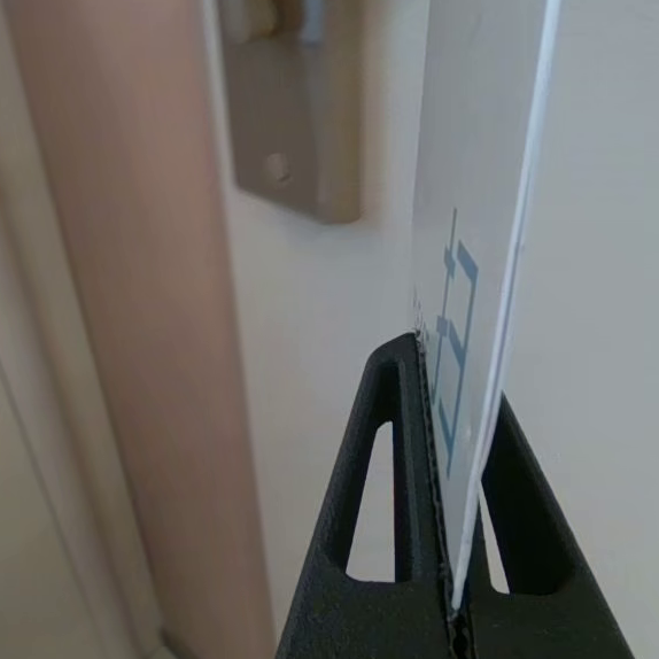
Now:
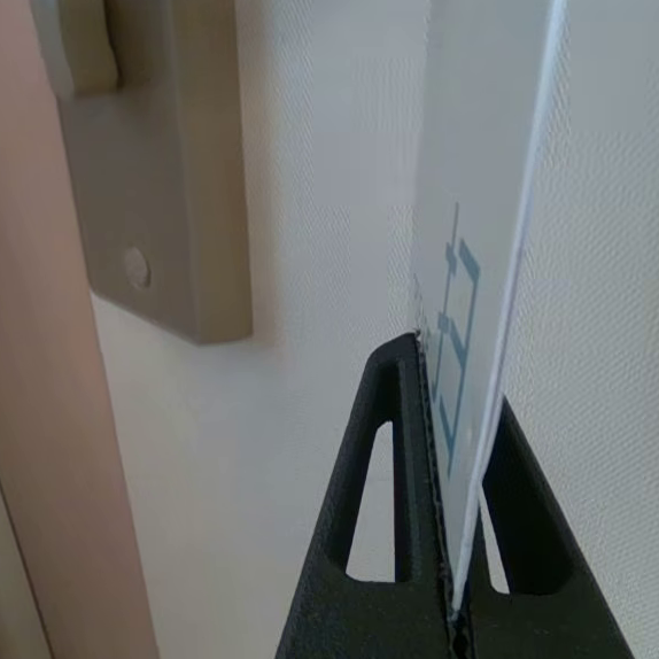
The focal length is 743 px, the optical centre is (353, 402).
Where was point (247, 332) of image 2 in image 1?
[359, 214]
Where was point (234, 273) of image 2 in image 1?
[354, 169]
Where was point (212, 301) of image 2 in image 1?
[337, 190]
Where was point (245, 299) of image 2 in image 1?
[360, 188]
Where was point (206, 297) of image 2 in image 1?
[332, 188]
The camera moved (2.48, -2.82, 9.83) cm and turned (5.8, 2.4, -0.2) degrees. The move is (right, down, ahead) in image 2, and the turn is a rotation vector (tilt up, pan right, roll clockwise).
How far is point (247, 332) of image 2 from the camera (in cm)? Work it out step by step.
Match in image 1: (359, 214)
Lens distortion: small
Without the rotation = (359, 214) rotated by (-5.8, -2.4, 0.2) degrees = (329, 292)
Disparity in x = 329 - 247 = 82 px
Pixels from centre = 329 - 353 = -24 px
Depth = (focal length · move right - pixels from centre · move ahead) / disparity = (743 · 2.48 - (-24) · 9.83) / 82 = (1842.64 - (-235.92)) / 82 = 2078.56 / 82 = 25.3 cm
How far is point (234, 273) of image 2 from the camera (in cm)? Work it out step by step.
Match in image 1: (354, 169)
Lens distortion: small
Without the rotation = (354, 169) rotated by (-5.8, -2.4, 0.2) degrees = (324, 249)
Disparity in x = 324 - 234 = 90 px
Pixels from centre = 324 - 353 = -29 px
Depth = (focal length · move right - pixels from centre · move ahead) / disparity = (743 · 2.48 - (-29) · 9.83) / 90 = (1842.64 - (-285.07)) / 90 = 2127.71 / 90 = 23.6 cm
